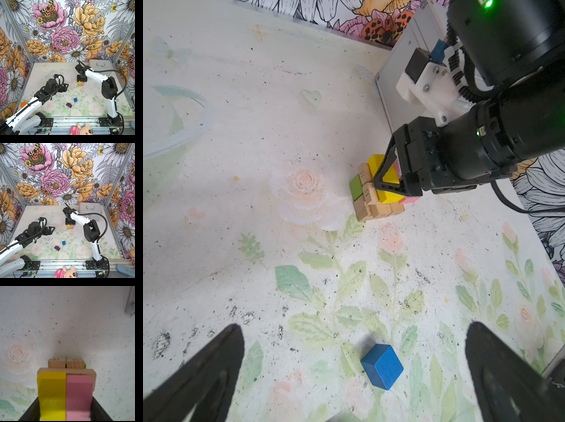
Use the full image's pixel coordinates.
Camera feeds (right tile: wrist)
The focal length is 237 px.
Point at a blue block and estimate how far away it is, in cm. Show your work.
Pixel: (381, 366)
Opposite edges: (367, 375), (398, 358)
Apparent size = sqrt((398 - 367)^2 + (375 - 358)^2) = 35 px
Actual size: about 3.9 cm
Distance from the camera = focal length * actual size / apparent size = 237 * 3.9 / 35 = 26.4 cm
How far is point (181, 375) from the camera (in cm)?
6.7
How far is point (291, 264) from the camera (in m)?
0.284
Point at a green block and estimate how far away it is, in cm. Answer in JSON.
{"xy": [355, 187], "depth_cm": 35.6}
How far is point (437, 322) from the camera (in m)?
0.351
